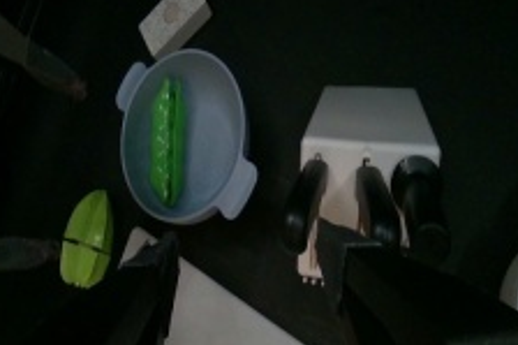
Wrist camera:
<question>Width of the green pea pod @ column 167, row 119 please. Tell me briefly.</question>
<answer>Best guess: 0.032 m.</answer>
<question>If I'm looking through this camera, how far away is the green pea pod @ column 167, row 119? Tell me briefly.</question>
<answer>Its depth is about 0.358 m.</answer>
